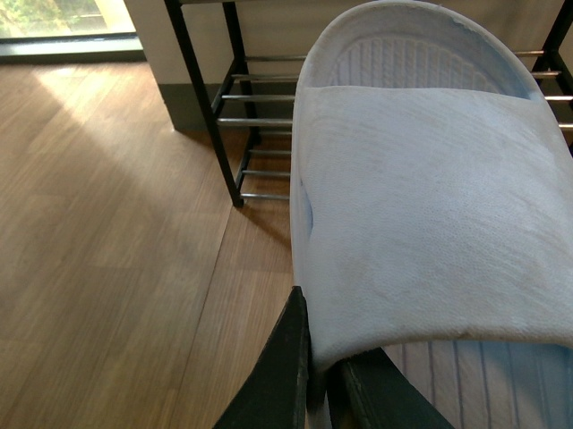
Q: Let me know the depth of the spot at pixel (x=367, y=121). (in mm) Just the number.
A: 96
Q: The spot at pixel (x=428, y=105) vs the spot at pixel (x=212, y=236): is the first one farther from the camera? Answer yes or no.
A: No.
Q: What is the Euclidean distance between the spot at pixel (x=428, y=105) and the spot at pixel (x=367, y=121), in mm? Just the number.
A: 19
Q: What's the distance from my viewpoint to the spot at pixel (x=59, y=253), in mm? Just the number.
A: 690
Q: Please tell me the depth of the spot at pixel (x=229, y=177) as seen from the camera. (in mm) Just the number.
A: 643
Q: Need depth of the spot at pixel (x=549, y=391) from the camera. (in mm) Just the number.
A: 103
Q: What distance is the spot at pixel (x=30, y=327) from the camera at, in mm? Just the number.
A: 599
